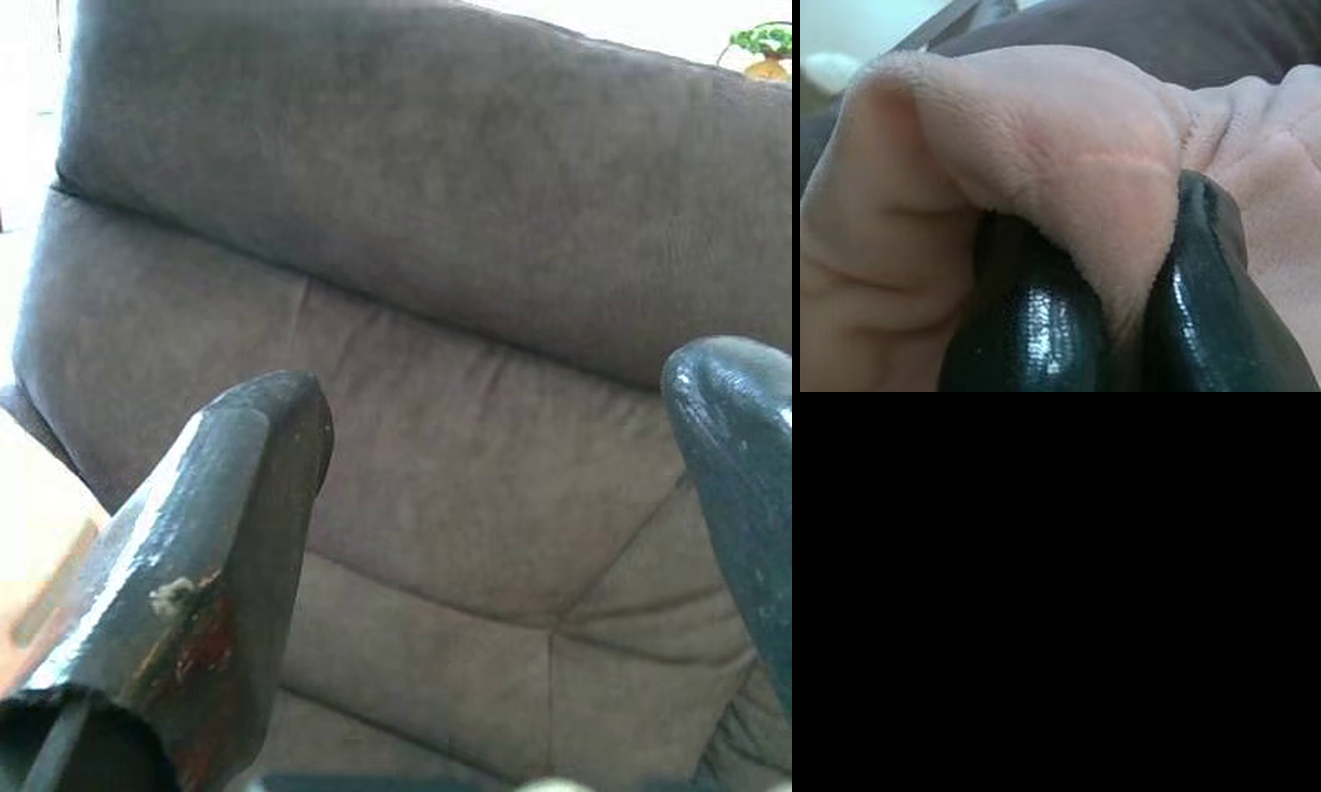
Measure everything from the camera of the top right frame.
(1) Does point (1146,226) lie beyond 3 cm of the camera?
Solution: yes
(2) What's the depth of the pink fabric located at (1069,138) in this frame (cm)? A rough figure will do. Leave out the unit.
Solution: 7
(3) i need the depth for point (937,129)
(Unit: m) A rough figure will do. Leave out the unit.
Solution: 0.07
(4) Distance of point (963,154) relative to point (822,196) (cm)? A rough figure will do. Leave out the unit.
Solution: 3
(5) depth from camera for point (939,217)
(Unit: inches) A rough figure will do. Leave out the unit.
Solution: 3
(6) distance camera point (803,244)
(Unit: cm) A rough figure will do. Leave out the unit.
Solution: 9
